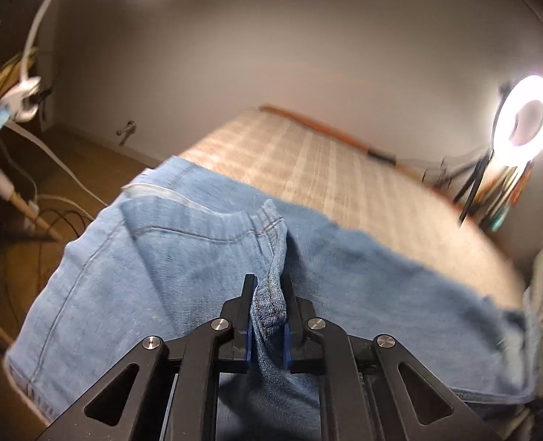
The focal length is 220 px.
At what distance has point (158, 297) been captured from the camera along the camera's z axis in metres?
0.113

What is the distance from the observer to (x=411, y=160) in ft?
1.446

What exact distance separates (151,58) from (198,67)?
0.562ft

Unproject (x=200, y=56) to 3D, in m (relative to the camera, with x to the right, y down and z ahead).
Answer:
(-0.171, -0.402, 0.424)

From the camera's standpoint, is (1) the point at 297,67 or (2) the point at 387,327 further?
(1) the point at 297,67

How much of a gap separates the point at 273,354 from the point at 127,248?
0.111 m

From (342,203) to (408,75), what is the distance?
1.165 ft

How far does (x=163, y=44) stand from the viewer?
0.410 m

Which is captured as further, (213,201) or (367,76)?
(367,76)

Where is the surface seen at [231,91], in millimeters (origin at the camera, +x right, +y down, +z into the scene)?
(-94, -310, 470)

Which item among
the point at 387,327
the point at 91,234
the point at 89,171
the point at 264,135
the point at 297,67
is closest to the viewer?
the point at 91,234

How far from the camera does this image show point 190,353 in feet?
0.197

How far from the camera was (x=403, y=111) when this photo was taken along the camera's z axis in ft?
1.258

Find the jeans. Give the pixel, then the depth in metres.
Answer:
[144,265], 0.123 metres

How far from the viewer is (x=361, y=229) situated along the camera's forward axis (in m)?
0.225

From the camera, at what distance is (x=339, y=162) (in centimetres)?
33.8

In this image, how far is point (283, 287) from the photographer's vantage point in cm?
10.6

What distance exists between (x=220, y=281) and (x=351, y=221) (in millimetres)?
160
